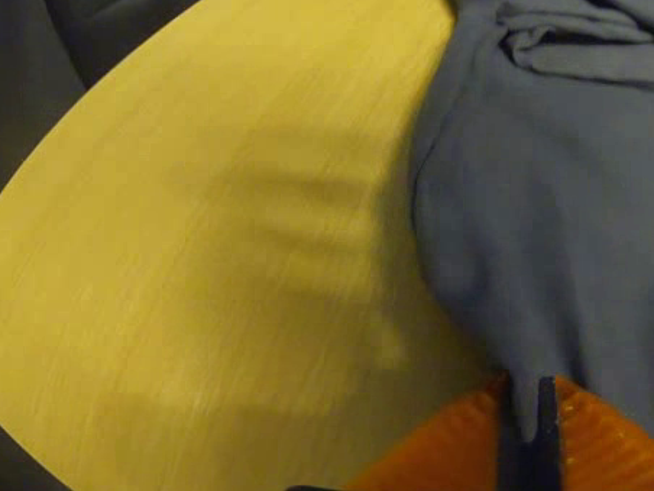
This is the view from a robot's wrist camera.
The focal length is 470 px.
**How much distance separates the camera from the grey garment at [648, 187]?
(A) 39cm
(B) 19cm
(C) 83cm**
B

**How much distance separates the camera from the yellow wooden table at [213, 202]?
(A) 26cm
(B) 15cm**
A

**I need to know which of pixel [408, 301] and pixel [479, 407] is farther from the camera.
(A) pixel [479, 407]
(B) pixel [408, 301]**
B

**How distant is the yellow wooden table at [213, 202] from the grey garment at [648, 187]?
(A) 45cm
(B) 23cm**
B

